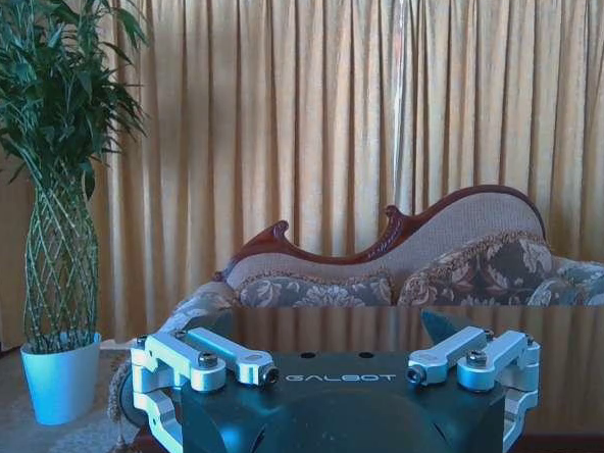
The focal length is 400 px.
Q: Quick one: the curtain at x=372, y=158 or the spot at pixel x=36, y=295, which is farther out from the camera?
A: The curtain at x=372, y=158
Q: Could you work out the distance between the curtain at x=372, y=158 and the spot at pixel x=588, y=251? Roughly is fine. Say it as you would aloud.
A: One hundred sixty-one centimetres
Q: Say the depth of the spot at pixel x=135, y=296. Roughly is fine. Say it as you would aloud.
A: Two hundred fifty-eight centimetres
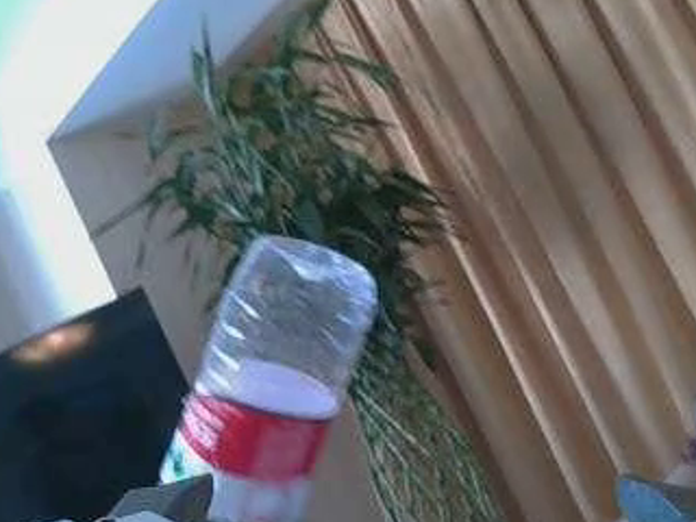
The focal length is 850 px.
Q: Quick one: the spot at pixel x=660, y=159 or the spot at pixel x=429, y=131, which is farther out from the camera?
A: The spot at pixel x=429, y=131
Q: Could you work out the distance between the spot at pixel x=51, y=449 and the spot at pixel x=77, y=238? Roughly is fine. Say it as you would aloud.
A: Seventy-eight centimetres
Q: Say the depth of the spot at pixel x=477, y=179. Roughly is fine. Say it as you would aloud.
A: Two hundred seventy-seven centimetres
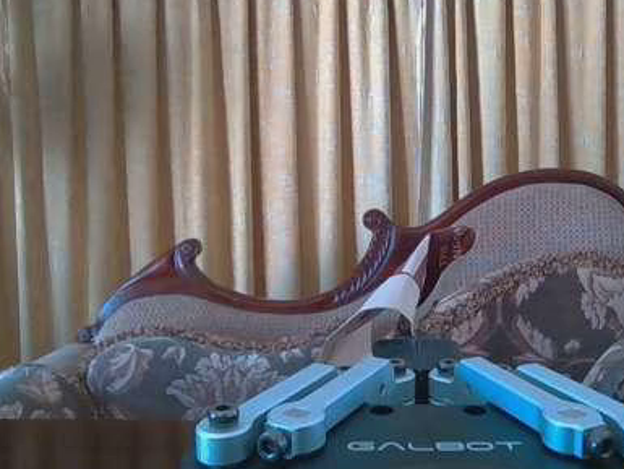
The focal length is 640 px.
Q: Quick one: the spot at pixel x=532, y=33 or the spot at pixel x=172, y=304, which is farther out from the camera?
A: The spot at pixel x=532, y=33
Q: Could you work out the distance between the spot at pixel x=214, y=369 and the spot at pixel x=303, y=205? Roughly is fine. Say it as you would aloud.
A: Ninety-one centimetres
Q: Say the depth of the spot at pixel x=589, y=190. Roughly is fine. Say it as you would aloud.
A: One hundred seventy-three centimetres
